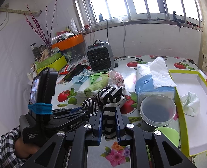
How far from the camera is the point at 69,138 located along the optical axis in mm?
63

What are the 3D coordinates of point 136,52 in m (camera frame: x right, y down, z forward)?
(0.245, -0.232, 0.603)

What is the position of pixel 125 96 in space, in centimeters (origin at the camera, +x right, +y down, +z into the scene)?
(6.3, 3.6, 25.4)

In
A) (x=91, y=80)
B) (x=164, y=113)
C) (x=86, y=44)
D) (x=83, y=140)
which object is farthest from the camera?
(x=86, y=44)

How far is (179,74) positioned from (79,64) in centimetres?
59.8

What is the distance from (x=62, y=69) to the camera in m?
0.561

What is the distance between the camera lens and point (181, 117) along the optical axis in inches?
4.93

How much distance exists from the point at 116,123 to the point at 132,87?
0.212m

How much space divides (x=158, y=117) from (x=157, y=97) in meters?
0.044

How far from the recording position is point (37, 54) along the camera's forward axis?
0.795 metres

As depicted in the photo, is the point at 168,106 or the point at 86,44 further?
the point at 86,44

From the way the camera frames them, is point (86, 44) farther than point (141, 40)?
Yes

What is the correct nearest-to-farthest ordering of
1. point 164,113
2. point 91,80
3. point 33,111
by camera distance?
point 33,111 < point 164,113 < point 91,80

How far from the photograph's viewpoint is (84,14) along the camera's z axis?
0.642 meters

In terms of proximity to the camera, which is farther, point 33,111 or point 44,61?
point 44,61

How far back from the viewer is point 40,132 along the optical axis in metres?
0.084

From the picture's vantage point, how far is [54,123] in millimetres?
110

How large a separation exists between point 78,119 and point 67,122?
0.93 inches

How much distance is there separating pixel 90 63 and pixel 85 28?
0.515 metres

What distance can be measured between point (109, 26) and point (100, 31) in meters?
0.084

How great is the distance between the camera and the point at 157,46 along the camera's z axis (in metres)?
0.497

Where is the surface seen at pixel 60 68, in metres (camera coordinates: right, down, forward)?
(-0.311, -0.117, 0.589)

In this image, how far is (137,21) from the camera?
0.460m
